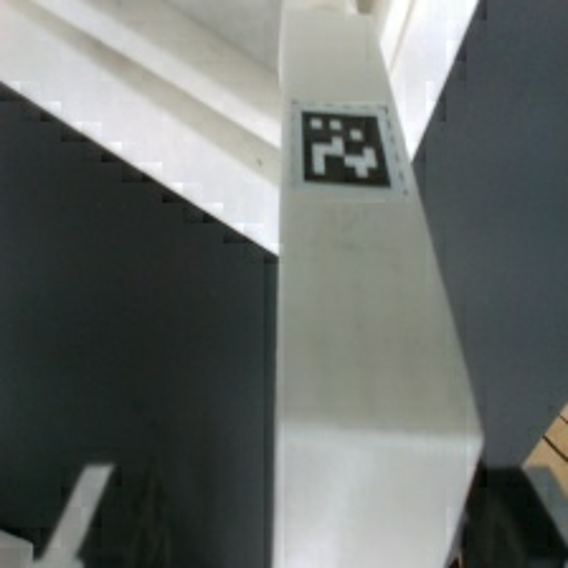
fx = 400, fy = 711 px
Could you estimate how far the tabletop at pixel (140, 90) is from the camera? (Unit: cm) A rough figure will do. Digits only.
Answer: 16
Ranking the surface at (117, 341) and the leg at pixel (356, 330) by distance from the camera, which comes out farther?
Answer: surface at (117, 341)
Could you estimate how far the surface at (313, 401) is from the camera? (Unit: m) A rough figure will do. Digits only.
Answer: 0.06
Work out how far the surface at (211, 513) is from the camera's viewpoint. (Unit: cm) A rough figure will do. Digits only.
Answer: 31
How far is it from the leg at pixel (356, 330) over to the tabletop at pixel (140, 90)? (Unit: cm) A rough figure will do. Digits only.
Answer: 13
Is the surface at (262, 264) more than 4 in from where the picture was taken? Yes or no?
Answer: yes
